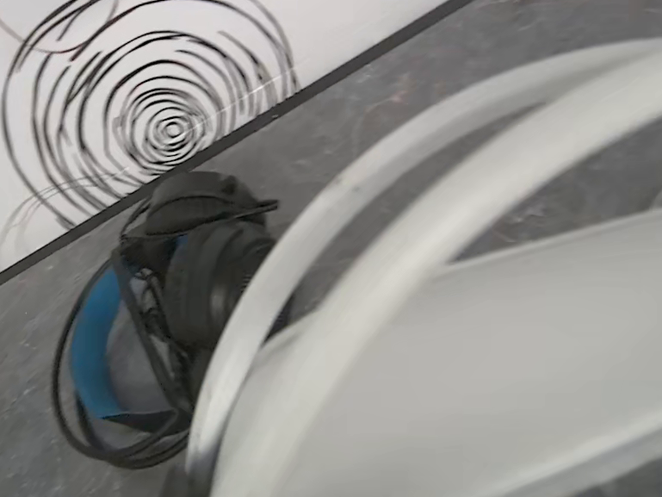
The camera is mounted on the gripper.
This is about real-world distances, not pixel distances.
The estimated distance from the spot at (632, 27) to the spot at (78, 174) is 536 millimeters.
The black headset seen at (195, 279) lies at roughly 394 millimeters from the camera.
Of the spot at (179, 338) and the spot at (20, 371), the one sitting further away is the spot at (20, 371).
Of the spot at (102, 413) and the spot at (78, 174), the one farther from the camera is the spot at (78, 174).
As the crow flies, the spot at (20, 371) to the black headset seen at (195, 279) is 250 millimeters.
By my estimate, the spot at (632, 27) is 525 millimeters from the camera.
The spot at (122, 76) has a depth from the camera of 540 millimeters.
Straight-line distance, the spot at (405, 61) to the spot at (102, 413): 406 millimeters.
